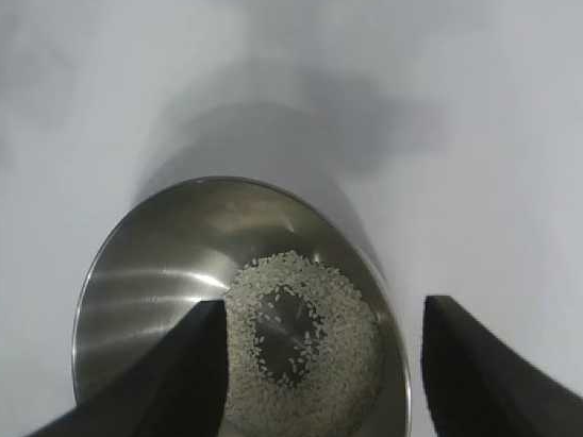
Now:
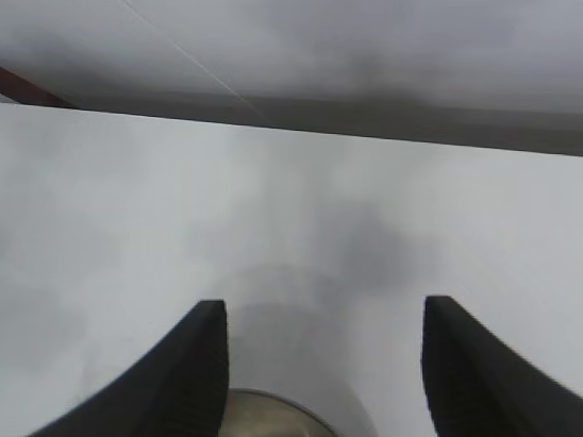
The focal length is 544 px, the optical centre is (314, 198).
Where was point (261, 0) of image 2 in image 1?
out of view
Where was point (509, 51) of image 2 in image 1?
out of view
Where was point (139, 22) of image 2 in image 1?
out of view
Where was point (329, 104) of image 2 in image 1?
out of view
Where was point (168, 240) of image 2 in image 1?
[136, 33]
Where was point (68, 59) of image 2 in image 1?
out of view
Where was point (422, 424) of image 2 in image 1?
[407, 216]
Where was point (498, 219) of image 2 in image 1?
[507, 1]
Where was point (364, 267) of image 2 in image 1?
[354, 60]
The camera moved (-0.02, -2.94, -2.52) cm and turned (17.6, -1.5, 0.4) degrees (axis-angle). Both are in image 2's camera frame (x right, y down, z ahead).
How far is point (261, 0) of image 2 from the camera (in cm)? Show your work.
Match in image 1: out of view, so can't triangulate
Depth ≈ 45.1 cm
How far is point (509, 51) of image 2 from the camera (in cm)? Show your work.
Match in image 1: out of view, so can't triangulate
Depth ≈ 43.1 cm
